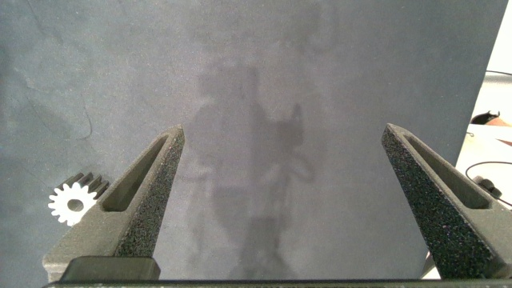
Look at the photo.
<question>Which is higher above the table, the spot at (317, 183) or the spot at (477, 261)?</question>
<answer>The spot at (477, 261) is higher.</answer>
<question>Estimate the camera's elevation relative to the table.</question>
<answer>It's 29.5 cm up.</answer>
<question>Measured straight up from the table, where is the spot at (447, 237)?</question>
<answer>Its height is 23.3 cm.</answer>
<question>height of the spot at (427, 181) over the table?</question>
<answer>It's 21.9 cm up.</answer>
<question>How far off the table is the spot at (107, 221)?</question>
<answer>It's 22.6 cm up.</answer>
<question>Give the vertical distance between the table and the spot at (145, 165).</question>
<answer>It's 19.9 cm up.</answer>
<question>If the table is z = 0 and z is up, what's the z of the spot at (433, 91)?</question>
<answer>Its height is 0.0 cm.</answer>
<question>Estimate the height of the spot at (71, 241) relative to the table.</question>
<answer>It's 23.1 cm up.</answer>
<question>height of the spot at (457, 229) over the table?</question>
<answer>It's 23.6 cm up.</answer>
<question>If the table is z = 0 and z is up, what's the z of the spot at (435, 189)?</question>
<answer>Its height is 22.4 cm.</answer>
